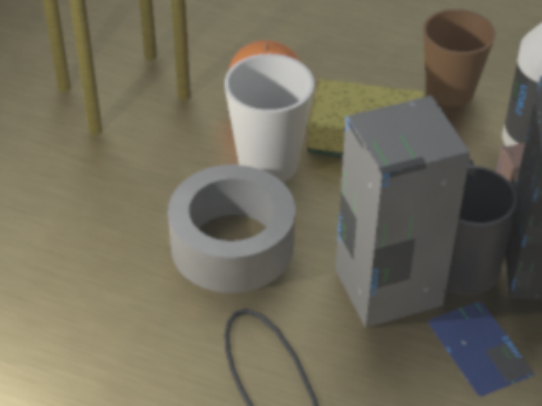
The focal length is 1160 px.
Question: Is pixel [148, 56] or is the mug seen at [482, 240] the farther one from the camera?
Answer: Pixel [148, 56]

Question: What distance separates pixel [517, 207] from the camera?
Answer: Around 100.5 centimetres

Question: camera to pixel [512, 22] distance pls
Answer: Around 129.4 centimetres

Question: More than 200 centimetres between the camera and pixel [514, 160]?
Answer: No

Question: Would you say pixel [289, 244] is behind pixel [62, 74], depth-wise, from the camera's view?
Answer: No

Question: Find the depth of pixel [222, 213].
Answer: Around 108.7 centimetres

